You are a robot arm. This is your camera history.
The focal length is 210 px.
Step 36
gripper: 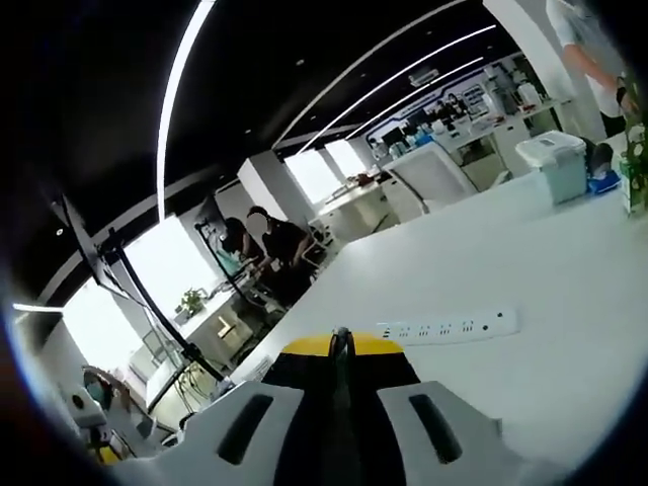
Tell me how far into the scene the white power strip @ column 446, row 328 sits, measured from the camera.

0.3 metres

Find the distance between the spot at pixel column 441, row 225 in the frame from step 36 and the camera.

0.7 metres

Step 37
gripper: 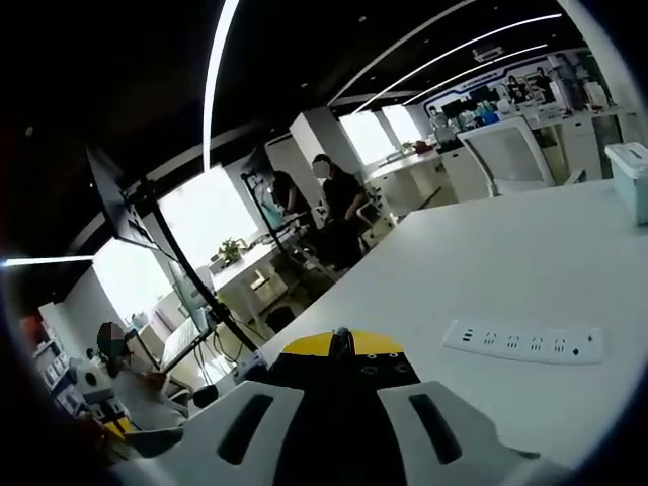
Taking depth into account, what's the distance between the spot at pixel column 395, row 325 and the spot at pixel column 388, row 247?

0.4 metres

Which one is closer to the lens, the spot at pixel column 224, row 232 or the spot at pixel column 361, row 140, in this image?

the spot at pixel column 224, row 232

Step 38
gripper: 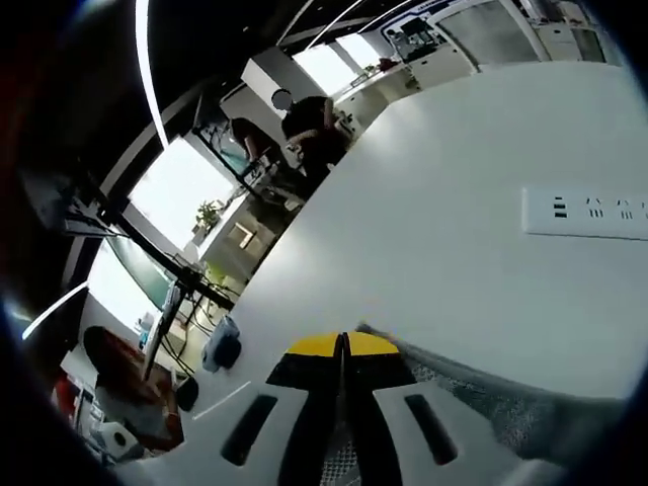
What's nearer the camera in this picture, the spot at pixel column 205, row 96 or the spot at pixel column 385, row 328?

the spot at pixel column 385, row 328

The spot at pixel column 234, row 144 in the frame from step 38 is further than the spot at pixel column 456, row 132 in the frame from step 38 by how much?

1.1 metres

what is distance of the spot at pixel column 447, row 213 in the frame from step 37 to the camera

0.7 metres

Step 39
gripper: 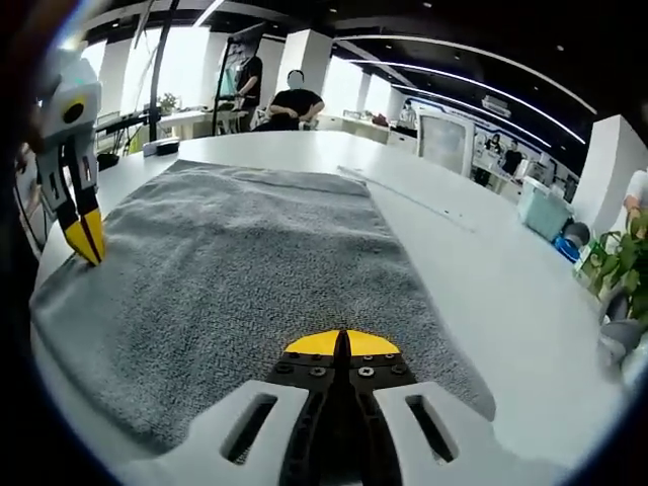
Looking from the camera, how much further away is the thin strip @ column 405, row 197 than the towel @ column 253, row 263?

0.2 metres

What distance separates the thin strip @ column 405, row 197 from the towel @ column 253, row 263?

0.3 metres

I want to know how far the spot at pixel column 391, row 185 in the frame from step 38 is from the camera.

0.3 metres

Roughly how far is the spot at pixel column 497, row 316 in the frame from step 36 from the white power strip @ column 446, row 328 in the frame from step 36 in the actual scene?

0.1 metres

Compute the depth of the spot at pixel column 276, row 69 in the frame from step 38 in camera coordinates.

2.9 metres

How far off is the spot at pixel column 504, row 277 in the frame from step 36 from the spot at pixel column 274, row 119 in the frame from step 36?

4.0 metres

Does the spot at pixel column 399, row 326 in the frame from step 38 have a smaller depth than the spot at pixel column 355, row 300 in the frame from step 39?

no

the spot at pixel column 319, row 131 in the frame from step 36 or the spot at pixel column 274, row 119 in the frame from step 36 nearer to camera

the spot at pixel column 274, row 119 in the frame from step 36

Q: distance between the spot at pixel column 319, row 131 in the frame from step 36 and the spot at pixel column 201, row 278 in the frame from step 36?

4.5 metres

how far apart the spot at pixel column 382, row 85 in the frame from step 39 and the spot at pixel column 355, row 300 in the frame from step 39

6.9 metres

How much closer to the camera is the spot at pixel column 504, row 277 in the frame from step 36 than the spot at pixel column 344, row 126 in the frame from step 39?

2.7 metres

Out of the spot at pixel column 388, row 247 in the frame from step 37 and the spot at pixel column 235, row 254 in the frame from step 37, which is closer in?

the spot at pixel column 388, row 247 in the frame from step 37

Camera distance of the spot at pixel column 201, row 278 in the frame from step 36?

3.7 metres

